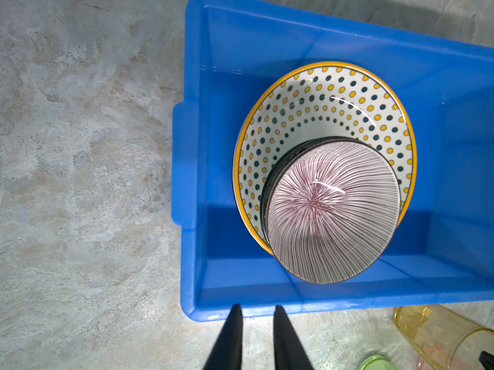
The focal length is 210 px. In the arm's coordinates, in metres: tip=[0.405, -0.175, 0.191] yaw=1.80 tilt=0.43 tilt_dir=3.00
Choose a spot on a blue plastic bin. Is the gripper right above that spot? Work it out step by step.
Blue plastic bin: pixel (471, 92)
Going straight down, the gripper lands at: (231, 226)
Offset right in the picture ≈ 0.301 m
Offset up in the picture ≈ 0.160 m
Picture right, in the arm's axes = (cos(yaw), sin(yaw)) = (cos(1.80), sin(1.80)) = (-0.227, 0.974)
Picture up, in the arm's axes = (-sin(yaw), cos(yaw)) = (-0.974, -0.227)
Move = offset right × picture right + offset up × picture up = 0.301 × (-0.227, 0.974) + 0.160 × (-0.974, -0.227) = (-0.224, 0.257) m
Target = tip + move = (0.405, -0.175) + (-0.224, 0.257) = (0.181, 0.082) m
Distance to move = √((-0.224)² + 0.257²) = 0.341 m
Lined up (within 0.02 m)? 0.341 ≥ 0.02, so no
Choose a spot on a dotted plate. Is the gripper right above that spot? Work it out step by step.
Dotted plate: pixel (329, 98)
Going straight down, the gripper lands at: (231, 226)
Offset right in the picture ≈ 0.105 m
Offset up in the picture ≈ 0.140 m
Picture right, in the arm's axes = (cos(yaw), sin(yaw)) = (cos(1.80), sin(1.80)) = (-0.227, 0.974)
Picture up, in the arm's axes = (-sin(yaw), cos(yaw)) = (-0.974, -0.227)
Move = offset right × picture right + offset up × picture up = 0.105 × (-0.227, 0.974) + 0.140 × (-0.974, -0.227) = (-0.160, 0.070) m
Target = tip + move = (0.405, -0.175) + (-0.160, 0.070) = (0.245, -0.105) m
Distance to move = √((-0.160)² + 0.070²) = 0.175 m
Lined up (within 0.02 m)? 0.175 ≥ 0.02, so no
